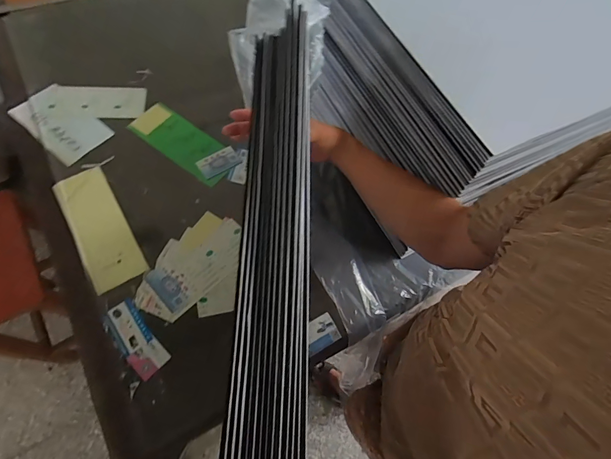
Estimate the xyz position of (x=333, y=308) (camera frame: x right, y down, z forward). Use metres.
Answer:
(0.054, 0.152, 0.645)

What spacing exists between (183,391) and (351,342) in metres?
0.313

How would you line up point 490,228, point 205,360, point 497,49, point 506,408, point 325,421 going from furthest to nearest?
point 325,421 > point 497,49 > point 205,360 > point 490,228 > point 506,408

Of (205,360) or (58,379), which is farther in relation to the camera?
(58,379)

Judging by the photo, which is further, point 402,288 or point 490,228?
point 402,288

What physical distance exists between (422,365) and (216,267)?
427mm

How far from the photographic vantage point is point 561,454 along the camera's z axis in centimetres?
19.0

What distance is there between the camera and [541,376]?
216 millimetres

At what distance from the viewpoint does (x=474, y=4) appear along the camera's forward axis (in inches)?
32.44

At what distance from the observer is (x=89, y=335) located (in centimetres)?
59.3

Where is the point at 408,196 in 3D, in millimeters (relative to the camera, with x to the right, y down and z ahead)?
(144, -46, 470)

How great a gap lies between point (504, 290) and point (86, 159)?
805 mm

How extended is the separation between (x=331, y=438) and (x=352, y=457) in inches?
3.74

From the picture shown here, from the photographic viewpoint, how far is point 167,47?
1.069 metres

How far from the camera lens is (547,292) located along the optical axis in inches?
9.25

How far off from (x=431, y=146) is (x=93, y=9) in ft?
3.233

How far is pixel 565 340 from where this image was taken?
0.210 metres

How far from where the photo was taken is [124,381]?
565 mm

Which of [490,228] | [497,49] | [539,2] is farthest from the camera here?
[497,49]

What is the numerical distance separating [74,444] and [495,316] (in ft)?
4.890

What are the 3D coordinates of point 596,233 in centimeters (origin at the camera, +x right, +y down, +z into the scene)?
(19.0, 0.3, 21.9)

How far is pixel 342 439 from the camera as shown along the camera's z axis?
1.236m

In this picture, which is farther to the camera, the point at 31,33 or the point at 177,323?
the point at 31,33
